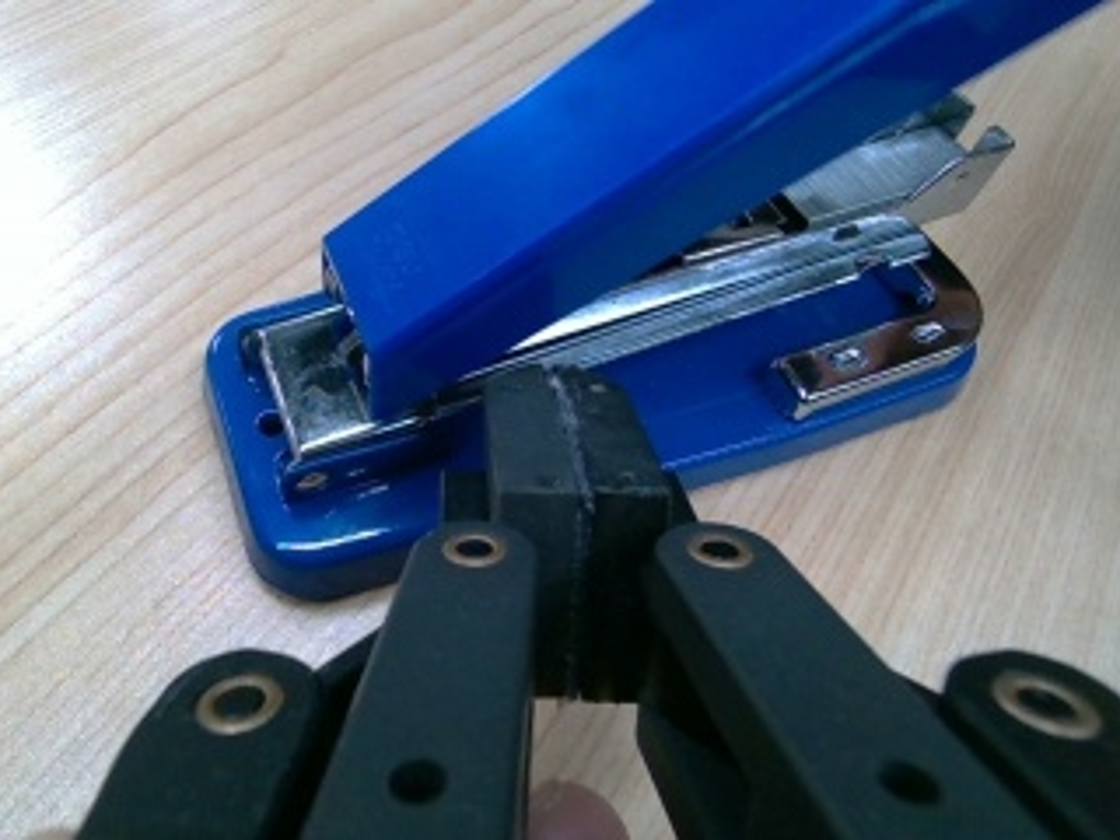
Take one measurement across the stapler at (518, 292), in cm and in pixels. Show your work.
Actual span ~ 13.1 cm
Edges: (209, 389), (1008, 141)
Span in pixels = sqrt((1008 - 209)**2 + (389 - 141)**2) = 837 px
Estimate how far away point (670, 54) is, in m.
0.089
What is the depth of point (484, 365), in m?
0.098
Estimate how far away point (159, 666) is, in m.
0.102
